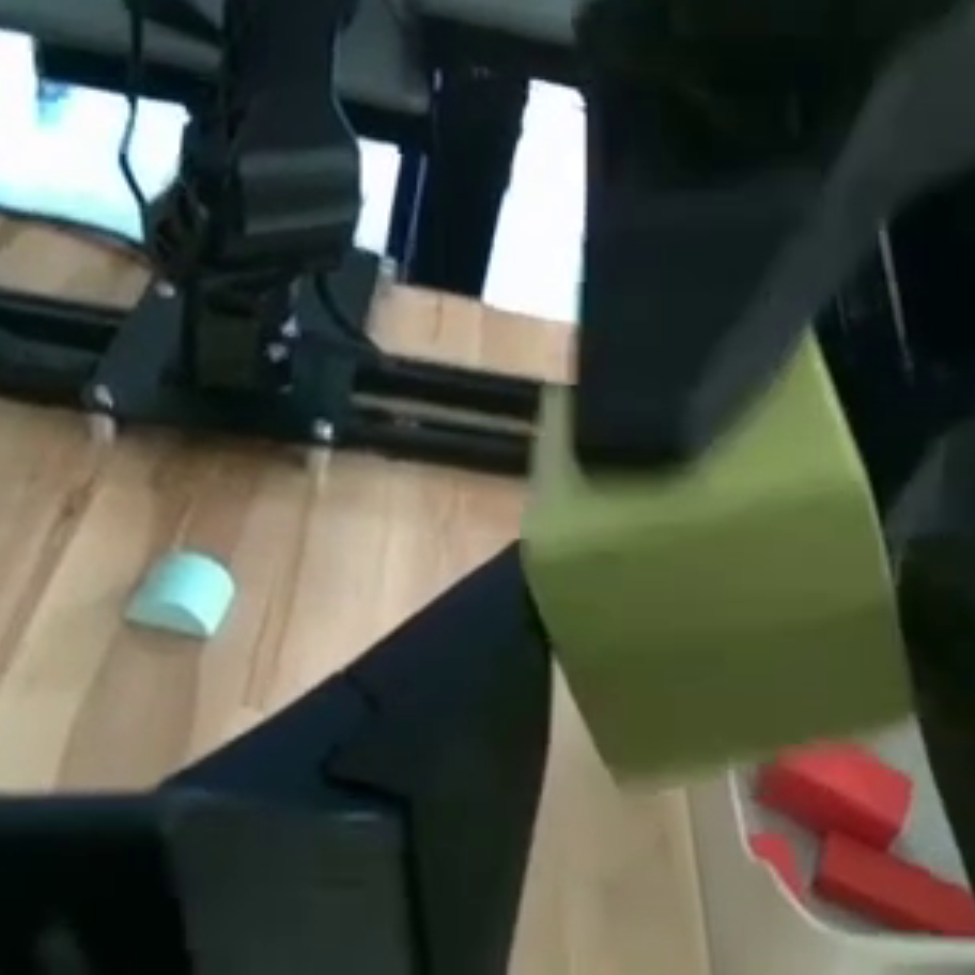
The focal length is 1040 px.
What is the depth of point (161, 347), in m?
0.55
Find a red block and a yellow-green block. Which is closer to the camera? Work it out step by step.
Red block: at (832, 787), depth ≈ 43.2 cm
Yellow-green block: at (710, 585), depth ≈ 9.6 cm
Comparison: 9.6 < 43.2
Answer: yellow-green block
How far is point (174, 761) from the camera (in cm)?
39.7
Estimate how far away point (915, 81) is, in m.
0.13
